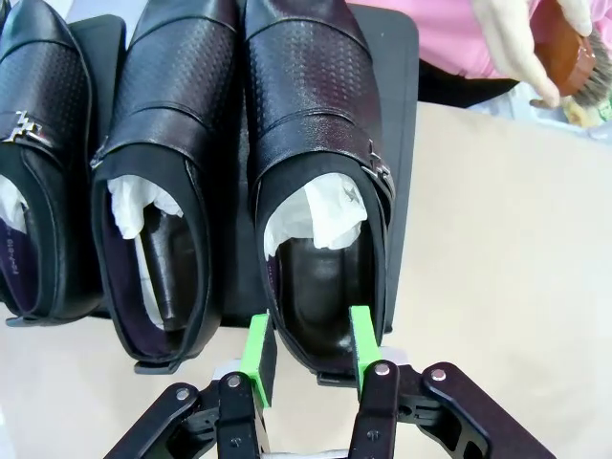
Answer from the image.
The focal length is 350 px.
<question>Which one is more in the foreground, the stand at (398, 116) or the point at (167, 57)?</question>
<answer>the point at (167, 57)</answer>
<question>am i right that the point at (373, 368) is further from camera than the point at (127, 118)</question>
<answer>no</answer>
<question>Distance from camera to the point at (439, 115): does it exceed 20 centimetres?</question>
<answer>yes</answer>
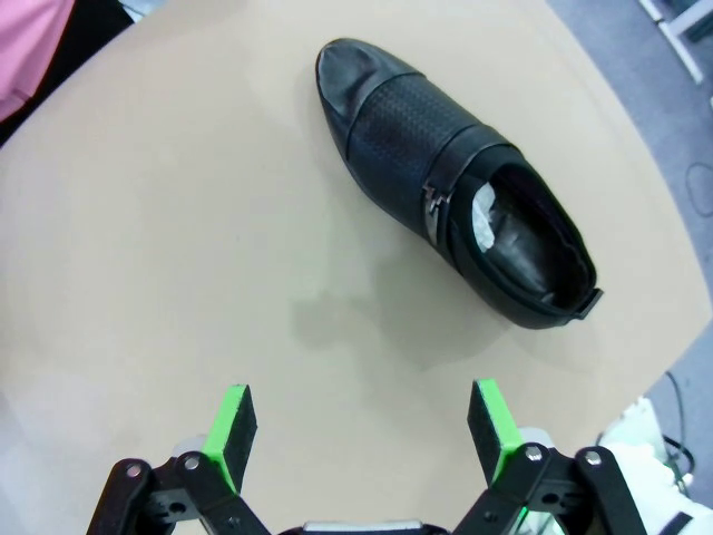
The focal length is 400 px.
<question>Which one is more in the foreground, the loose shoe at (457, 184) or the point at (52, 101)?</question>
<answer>the loose shoe at (457, 184)</answer>
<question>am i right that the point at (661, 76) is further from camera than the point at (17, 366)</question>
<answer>yes</answer>
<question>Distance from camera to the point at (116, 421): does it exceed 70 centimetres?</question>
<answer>no</answer>
